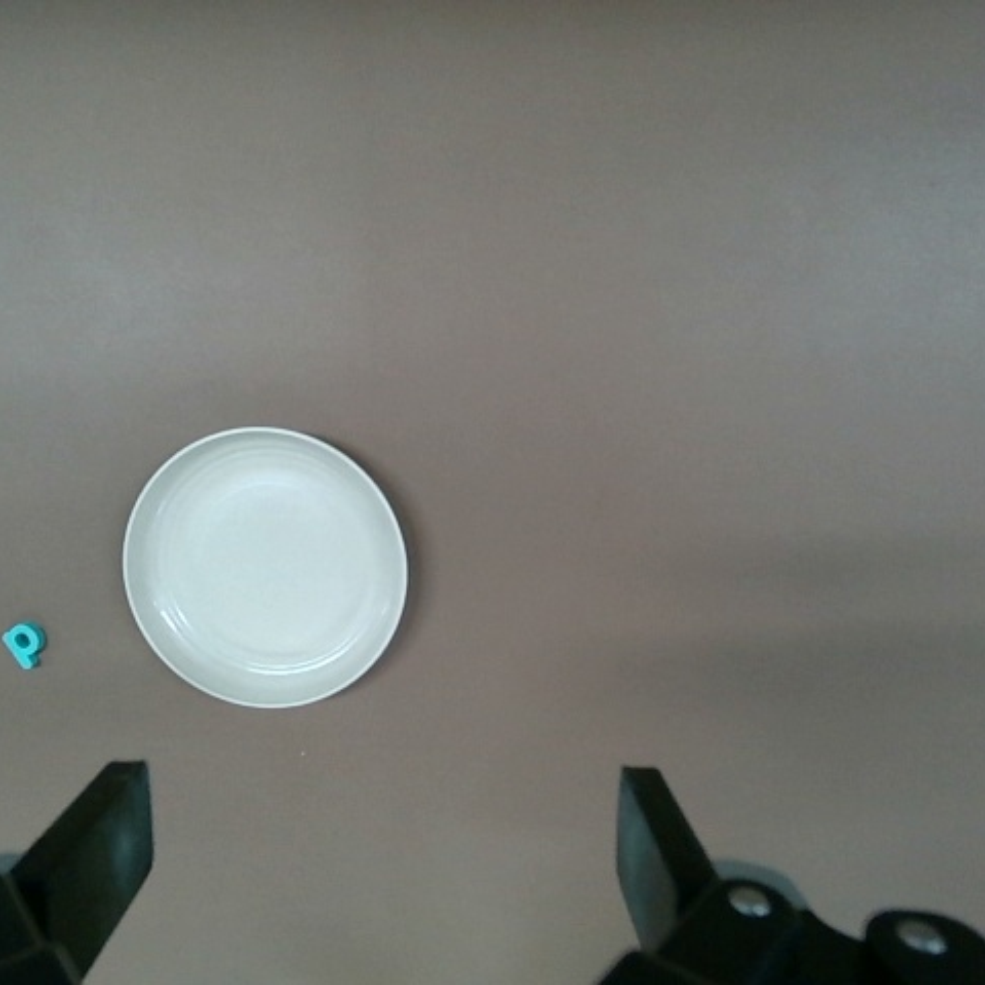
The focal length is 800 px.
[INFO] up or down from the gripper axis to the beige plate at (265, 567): down
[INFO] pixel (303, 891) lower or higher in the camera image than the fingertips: lower
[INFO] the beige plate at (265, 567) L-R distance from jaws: left: 11 centimeters
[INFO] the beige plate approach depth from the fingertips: 40 centimeters
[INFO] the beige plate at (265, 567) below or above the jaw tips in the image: above
